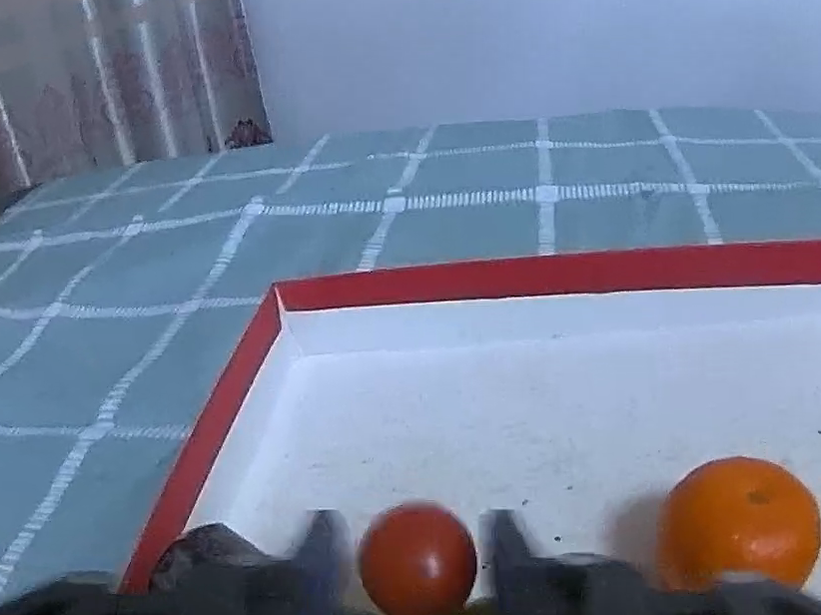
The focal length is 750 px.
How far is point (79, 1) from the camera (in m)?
0.955
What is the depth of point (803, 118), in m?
0.523
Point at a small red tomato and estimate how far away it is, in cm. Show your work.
Pixel: (414, 560)
Edge pixels: (365, 590), (471, 537)
Span in the image = sqrt((471 - 365)^2 + (590 - 537)^2) = 119 px
Real span ≈ 2.3 cm
Depth = focal length * real span / span in the image = 750 * 2.3 / 119 = 14.5 cm
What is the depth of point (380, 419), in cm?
26.9
